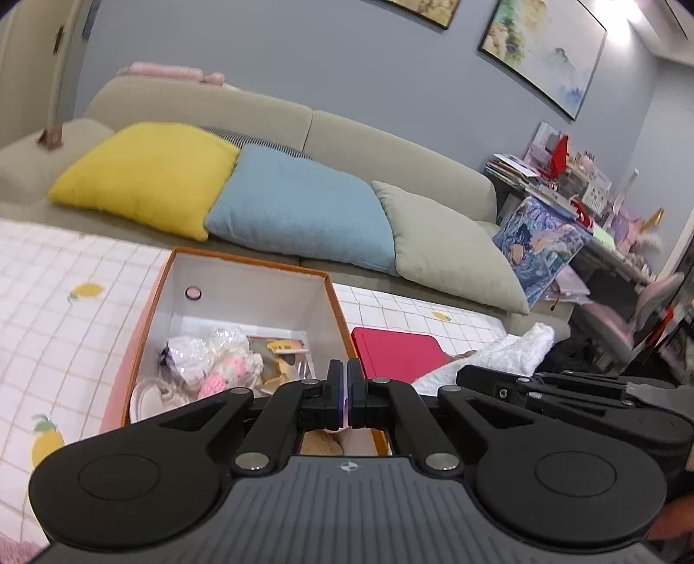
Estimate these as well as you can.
1. Tell me the distance from the viewpoint to pixel x=270, y=286. Answer in centimeters. Reply in plain English.
From the lens, pixel x=270, y=286 is about 42.5 centimeters away.
2. From this vantage point, how far off is pixel x=271, y=268 (centimeters)? Reply in plain English.
Pixel x=271, y=268 has a depth from the camera of 41.0 centimeters.
3. Compute the depth difference, pixel x=479, y=171 minus pixel x=481, y=372. Answer in centimeters. Reply in plain English.
Compared with pixel x=481, y=372, pixel x=479, y=171 is farther from the lens by 137.6 centimeters.
4. Camera distance of pixel x=330, y=184 (centimeters)? Reply in plain English.
Pixel x=330, y=184 appears at a camera distance of 78.0 centimeters.
5. Let me know the depth of pixel x=461, y=195. Answer in centimeters. Reply in plain English.
Measured from the camera, pixel x=461, y=195 is 139.7 centimeters away.
6. Guess how far pixel x=272, y=156 is from the lens. Answer in centimeters. Reply in plain English.
The z-distance from the camera to pixel x=272, y=156 is 77.8 centimeters.
7. Please compute the straight-line distance between pixel x=479, y=171 and pixel x=330, y=184. Answer in centimeters. Reply in plain English.
The distance of pixel x=479, y=171 from pixel x=330, y=184 is about 113.2 centimeters.
